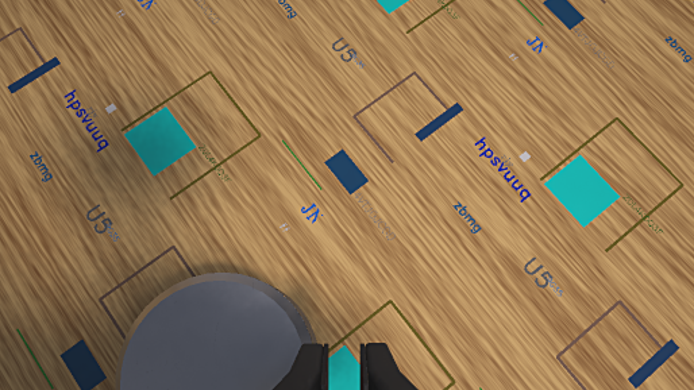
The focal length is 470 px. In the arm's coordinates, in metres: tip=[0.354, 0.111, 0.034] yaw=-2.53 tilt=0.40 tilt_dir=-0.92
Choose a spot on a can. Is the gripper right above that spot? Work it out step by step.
Can: at (204, 365)
Where the gripper would land: (346, 354)
Gap right in the picture: about -0.059 m
Gap up in the picture: about -0.001 m
Picture right, in the arm's axes = (cos(yaw), sin(yaw)) = (cos(-2.53), sin(-2.53)) = (-0.819, -0.574)
Picture up, in the arm's axes = (-sin(yaw), cos(yaw)) = (0.574, -0.819)
Move = gap right * picture right + gap up * picture up = -0.059 * (-0.819, -0.574) + (-0.001) * (0.574, -0.819) = (0.048, 0.035) m
Target = tip + move = (0.354, 0.111) + (0.048, 0.035) = (0.402, 0.146) m
Distance to move = sqrt(0.048^2 + 0.035^2) = 0.059 m
Lined up (within 0.02 m)? 0.059 >= 0.02, so no
